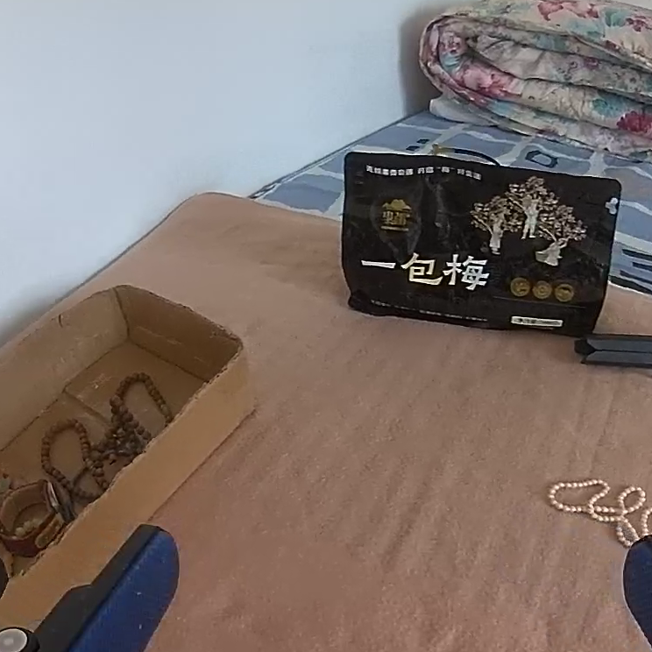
From one end to the other, the black bag at pixel 442,237 is roughly 23 cm.
The camera sees the cardboard box at pixel 67,367 at a depth of 40 cm.
The scene depth at the black bag at pixel 442,237 is 45 cm.
